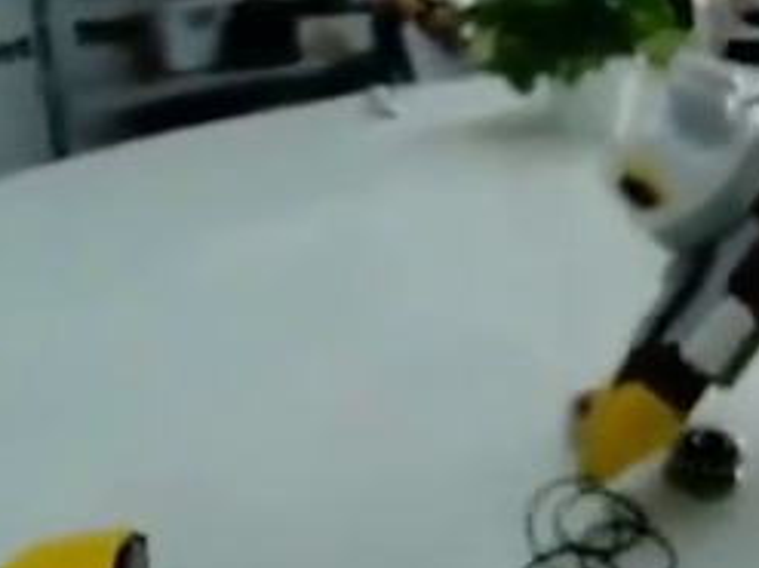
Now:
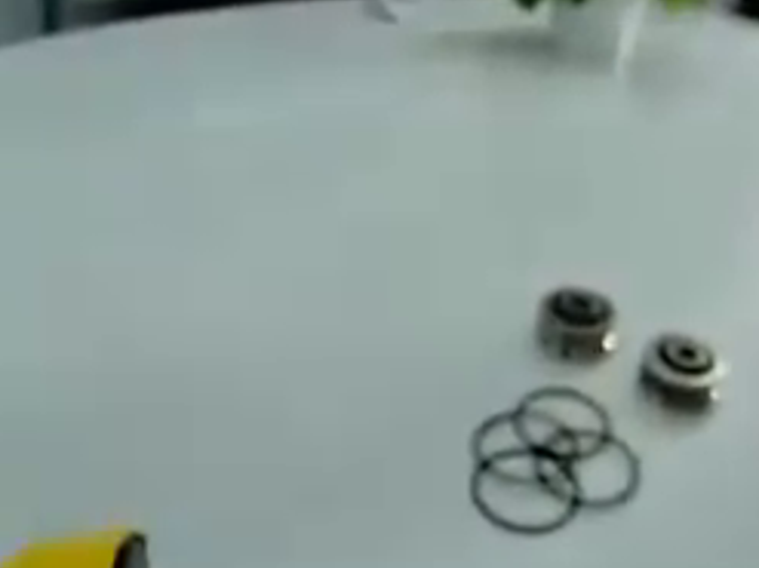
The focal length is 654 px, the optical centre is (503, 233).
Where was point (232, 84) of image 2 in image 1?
[242, 202]
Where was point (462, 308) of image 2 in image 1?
[490, 419]
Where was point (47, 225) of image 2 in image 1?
[80, 366]
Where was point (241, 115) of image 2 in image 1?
[255, 236]
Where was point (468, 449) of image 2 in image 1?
[515, 549]
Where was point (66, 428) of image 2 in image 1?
hidden
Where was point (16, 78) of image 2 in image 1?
[29, 207]
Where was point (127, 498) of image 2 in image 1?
out of view
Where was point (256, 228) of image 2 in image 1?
[284, 356]
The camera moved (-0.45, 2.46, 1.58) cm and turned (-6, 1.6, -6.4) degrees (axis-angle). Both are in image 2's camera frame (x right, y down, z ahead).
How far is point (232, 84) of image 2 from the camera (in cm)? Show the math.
In image 1: (242, 202)
Lens distortion: too large to triangulate
Depth by eye: about 68.5 cm
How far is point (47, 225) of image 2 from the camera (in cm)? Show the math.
In image 1: (80, 366)
Lens distortion: too large to triangulate
Depth by eye: about 37.1 cm
